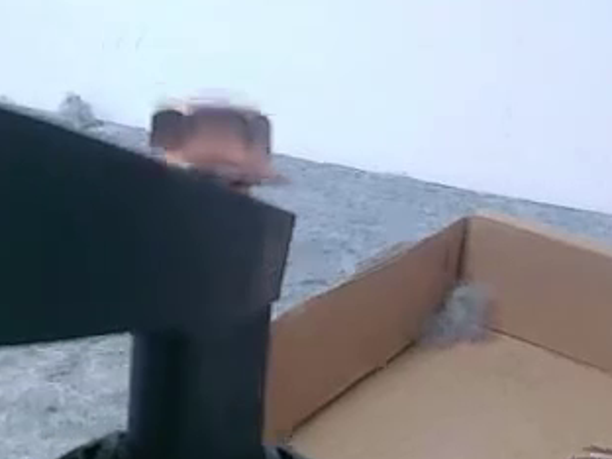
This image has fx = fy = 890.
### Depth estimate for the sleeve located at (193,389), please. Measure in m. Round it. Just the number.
0.11

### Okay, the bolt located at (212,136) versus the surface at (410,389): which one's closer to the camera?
bolt located at (212,136)

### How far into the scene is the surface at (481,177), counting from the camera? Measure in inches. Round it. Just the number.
19

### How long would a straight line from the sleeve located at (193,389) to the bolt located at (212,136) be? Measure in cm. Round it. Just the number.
3

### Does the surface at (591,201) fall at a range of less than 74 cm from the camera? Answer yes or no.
Yes

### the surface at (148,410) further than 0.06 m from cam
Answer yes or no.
Yes

